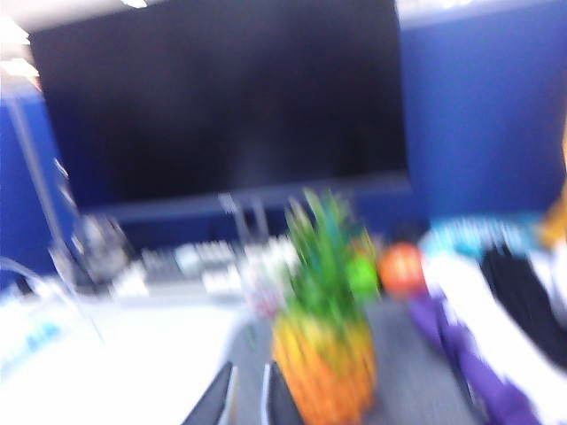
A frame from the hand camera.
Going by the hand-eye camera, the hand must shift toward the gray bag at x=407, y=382 down.
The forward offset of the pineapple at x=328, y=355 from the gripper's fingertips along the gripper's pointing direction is 6.8 in.
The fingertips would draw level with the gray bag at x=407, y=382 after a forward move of 8.2 in.
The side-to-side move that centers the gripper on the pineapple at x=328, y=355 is 1.6 in right.
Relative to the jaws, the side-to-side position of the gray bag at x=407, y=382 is 5.1 in right.
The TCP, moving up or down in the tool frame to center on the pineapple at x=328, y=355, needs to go 8.3 in down.
